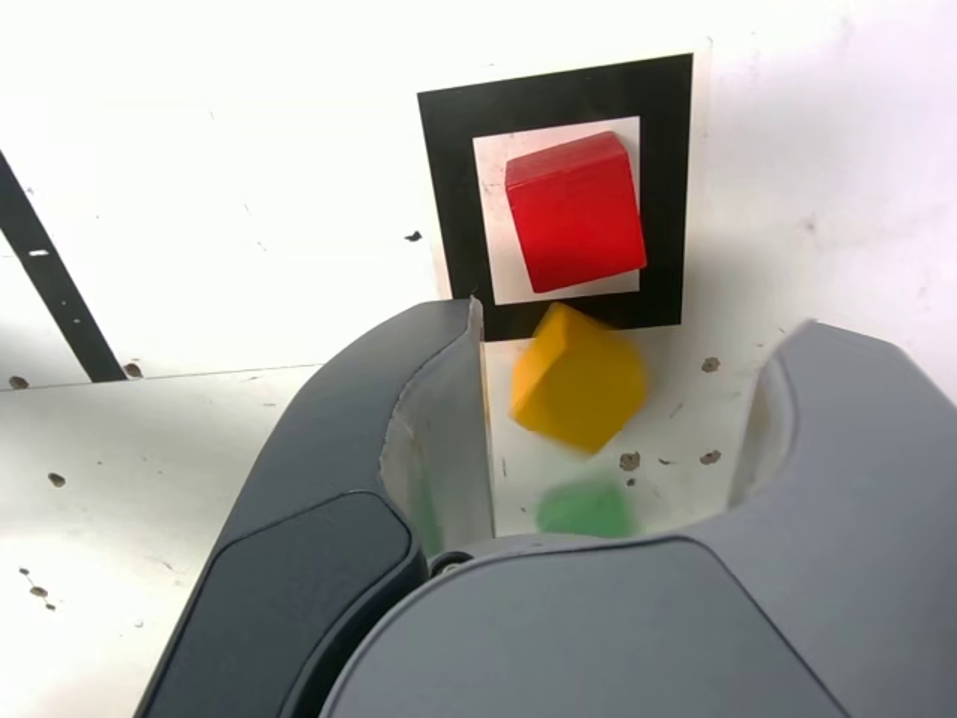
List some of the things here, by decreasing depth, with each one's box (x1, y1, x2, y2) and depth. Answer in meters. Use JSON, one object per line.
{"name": "green block", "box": [535, 480, 637, 538], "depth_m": 0.316}
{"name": "yellow cube", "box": [511, 304, 647, 453], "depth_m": 0.236}
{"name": "red cube", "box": [505, 132, 646, 293], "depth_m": 0.187}

